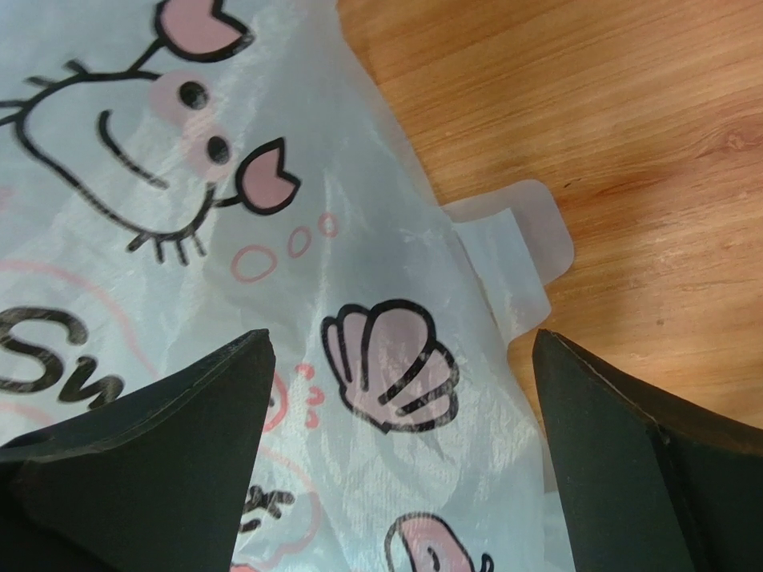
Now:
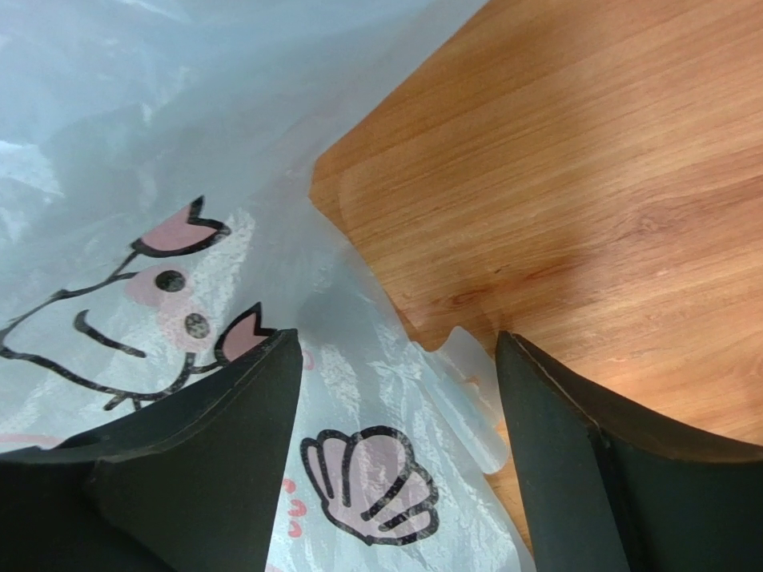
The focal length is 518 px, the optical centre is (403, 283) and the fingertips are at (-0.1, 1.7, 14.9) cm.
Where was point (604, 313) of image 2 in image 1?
[675, 238]
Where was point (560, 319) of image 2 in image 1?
[627, 242]
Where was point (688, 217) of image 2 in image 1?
out of view
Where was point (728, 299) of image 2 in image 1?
out of view
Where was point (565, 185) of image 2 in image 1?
[649, 93]
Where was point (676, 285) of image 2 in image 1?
[756, 211]
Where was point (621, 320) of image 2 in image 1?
[692, 246]
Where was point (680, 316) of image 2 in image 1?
[757, 246]
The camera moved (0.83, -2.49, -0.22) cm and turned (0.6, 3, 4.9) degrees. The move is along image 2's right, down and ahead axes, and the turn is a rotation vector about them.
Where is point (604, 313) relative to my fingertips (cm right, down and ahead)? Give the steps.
Same point in image 1: (675, 238)
Lens distortion: small
Without the rotation = (675, 238) rotated by (-0.6, -3, -4.9) degrees = (637, 223)
Disparity in y = 223 - 313 = -90 px
Pixels from centre = 223 - 283 = -60 px
Depth = (focal length * move down - pixels from centre * move ahead) / disparity = (518 * (-2.49) - (-60) * (-0.22)) / (-90) = (-1289.82 - 13.2) / (-90) = -1303.02 / (-90) = 14.5 cm
Right of the camera = (x - centre x) * depth / focal length = (604 - 403) * 14.5 / 518 = 5.6 cm
Down from the camera = (y - centre y) * depth / focal length = (313 - 283) * 14.5 / 518 = 0.8 cm
From the fingertips = (right, down, depth) - fingertips = (5.6, 0.8, 14.5) - (-0.1, 1.7, 14.9) = (5.7, -0.9, -0.4) cm
Is that point where the fingertips would close? no
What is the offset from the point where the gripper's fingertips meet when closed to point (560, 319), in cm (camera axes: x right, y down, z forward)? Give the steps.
Same point in image 1: (627, 242)
Lens distortion: small
Without the rotation = (627, 242) rotated by (-0.6, -3, -4.9) degrees = (591, 231)
Disparity in y = 231 - 319 = -88 px
Pixels from centre = 231 - 283 = -52 px
Depth = (focal length * move down - pixels from centre * move ahead) / disparity = (518 * (-2.49) - (-52) * (-0.22)) / (-88) = (-1289.82 - 11.44) / (-88) = -1301.26 / (-88) = 14.8 cm
Right of the camera = (x - centre x) * depth / focal length = (560 - 403) * 14.8 / 518 = 4.5 cm
Down from the camera = (y - centre y) * depth / focal length = (319 - 283) * 14.8 / 518 = 1.0 cm
From the fingertips = (right, down, depth) - fingertips = (4.5, 1.0, 14.8) - (-0.1, 1.7, 14.9) = (4.6, -0.7, -0.1) cm
Is that point where the fingertips would close? maybe
